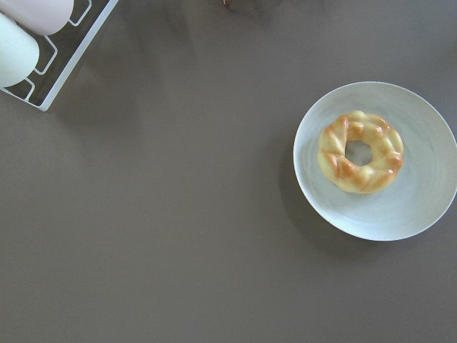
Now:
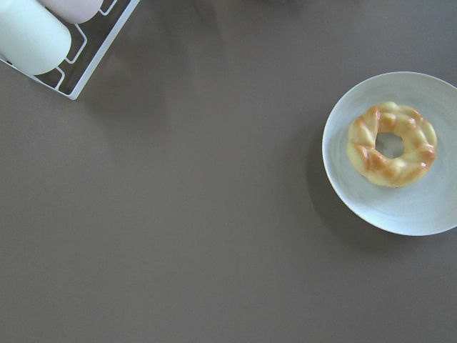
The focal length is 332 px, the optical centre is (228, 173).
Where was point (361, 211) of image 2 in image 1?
[333, 218]
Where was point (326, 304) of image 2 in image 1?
[300, 311]
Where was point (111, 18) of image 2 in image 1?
[81, 29]
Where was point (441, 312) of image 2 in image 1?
[412, 315]
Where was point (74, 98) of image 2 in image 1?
[45, 109]
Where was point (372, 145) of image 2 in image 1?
[341, 153]
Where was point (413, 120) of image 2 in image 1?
[380, 128]
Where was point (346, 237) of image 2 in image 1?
[319, 244]
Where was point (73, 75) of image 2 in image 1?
[44, 86]
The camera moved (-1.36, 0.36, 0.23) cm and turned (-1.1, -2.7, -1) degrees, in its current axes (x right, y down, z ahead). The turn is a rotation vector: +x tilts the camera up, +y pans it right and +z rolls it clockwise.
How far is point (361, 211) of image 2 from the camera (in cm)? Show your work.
Match in image 1: (333, 218)
Lens distortion: small
Without the rotation = (333, 218) rotated by (1.1, 2.7, 1) degrees = (349, 214)
Parallax in x = 349 − 361 = -12 px
Pixels from centre = 349 − 228 = 121 px
Depth = (focal length × move right − pixels from centre × move ahead) ÷ parallax = (332 × (-1.36) − 121 × 0.23) ÷ (-12) = (-451.52 − 27.83) ÷ (-12) = -479.35 ÷ (-12) = 39.9 cm
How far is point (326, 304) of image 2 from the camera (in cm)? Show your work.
Match in image 1: (300, 311)
Lens distortion: small
Without the rotation = (300, 311) rotated by (1.1, 2.7, 1) degrees = (314, 306)
Parallax in x = 314 − 326 = -12 px
Pixels from centre = 314 − 228 = 86 px
Depth = (focal length × move right − pixels from centre × move ahead) ÷ parallax = (332 × (-1.36) − 86 × 0.23) ÷ (-12) = (-451.52 − 19.78) ÷ (-12) = -471.3 ÷ (-12) = 39.3 cm
